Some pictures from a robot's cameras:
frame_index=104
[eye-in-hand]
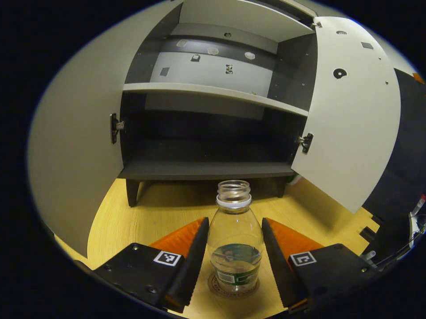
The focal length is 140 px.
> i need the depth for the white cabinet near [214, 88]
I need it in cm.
23.8 cm
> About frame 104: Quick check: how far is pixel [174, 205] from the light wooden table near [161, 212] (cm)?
4.2 cm
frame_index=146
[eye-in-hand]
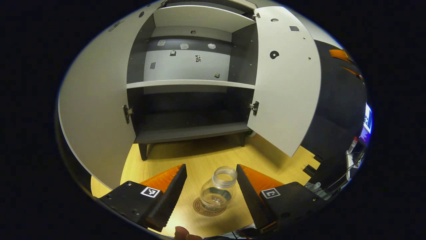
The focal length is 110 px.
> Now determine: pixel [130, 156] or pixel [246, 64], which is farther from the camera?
Pixel [246, 64]
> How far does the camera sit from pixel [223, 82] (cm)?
31.7 cm
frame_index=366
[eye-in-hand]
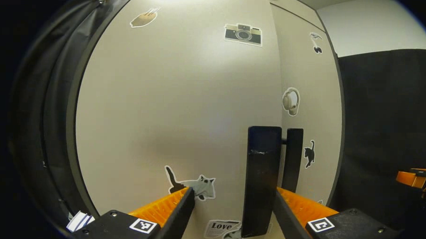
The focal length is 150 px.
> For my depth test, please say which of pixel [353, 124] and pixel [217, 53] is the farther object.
Pixel [353, 124]
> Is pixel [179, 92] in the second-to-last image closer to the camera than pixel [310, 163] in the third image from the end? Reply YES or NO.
NO
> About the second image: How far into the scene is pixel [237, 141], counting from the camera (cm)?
50.4 cm
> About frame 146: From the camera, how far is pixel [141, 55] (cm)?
29.4 cm
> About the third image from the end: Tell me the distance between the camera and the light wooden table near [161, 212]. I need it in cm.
31.1 cm
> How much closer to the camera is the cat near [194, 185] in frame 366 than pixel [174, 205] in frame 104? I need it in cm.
21.4 cm
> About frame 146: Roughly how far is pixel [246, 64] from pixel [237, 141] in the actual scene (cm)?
42.8 cm
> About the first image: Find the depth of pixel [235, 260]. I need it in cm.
10.3 cm
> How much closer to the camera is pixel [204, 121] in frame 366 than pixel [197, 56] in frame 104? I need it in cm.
26.2 cm
